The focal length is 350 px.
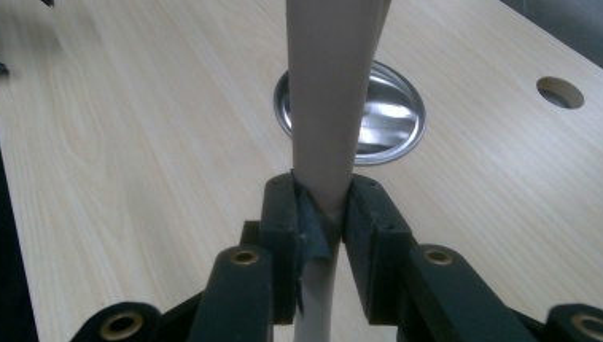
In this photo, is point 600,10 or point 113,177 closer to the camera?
point 113,177

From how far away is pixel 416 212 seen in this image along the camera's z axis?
28.2 centimetres

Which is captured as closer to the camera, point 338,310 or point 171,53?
point 338,310

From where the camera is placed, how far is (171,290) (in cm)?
22.9

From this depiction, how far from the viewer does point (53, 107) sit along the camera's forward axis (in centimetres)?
30.3

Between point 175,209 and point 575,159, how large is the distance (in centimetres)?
36.1

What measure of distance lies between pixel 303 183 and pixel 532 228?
0.891 ft

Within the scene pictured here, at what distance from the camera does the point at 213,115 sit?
31.6 centimetres

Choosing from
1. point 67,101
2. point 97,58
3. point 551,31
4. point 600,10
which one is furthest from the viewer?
point 600,10

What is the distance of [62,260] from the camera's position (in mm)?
232

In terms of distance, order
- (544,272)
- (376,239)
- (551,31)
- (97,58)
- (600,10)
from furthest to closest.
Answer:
(600,10) > (551,31) > (97,58) > (544,272) > (376,239)

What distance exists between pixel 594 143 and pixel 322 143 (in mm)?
384

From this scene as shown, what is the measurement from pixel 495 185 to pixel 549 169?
62 mm

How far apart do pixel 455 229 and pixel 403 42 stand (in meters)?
0.235

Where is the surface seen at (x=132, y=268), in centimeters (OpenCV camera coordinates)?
(-11.8, 6.8, 23.5)

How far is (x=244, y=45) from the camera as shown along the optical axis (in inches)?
14.73

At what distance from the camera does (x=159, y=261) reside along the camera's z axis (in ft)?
0.785

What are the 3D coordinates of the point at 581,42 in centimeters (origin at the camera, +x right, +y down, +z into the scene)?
(128.6, -59.3, 164.9)

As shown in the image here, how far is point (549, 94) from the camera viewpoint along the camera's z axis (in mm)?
398

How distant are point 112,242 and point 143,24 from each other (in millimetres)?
256

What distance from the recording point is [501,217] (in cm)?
28.9

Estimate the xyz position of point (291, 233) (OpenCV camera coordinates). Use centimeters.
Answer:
(-0.2, 1.3, 7.4)

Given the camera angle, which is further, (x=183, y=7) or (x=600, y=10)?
(x=600, y=10)
